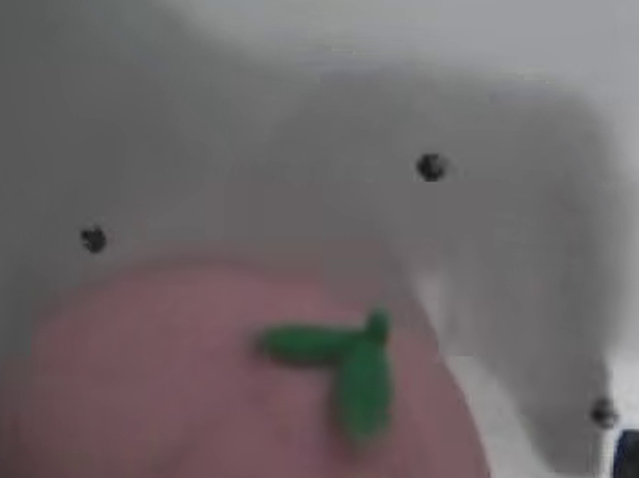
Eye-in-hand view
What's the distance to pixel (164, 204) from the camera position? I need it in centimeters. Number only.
12.7

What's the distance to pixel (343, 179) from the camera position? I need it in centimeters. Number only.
12.7

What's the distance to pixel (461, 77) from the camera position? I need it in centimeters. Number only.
12.6

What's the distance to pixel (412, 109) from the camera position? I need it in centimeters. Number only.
12.7

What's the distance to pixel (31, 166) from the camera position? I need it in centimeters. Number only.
12.6

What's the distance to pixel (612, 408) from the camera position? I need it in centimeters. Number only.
13.7

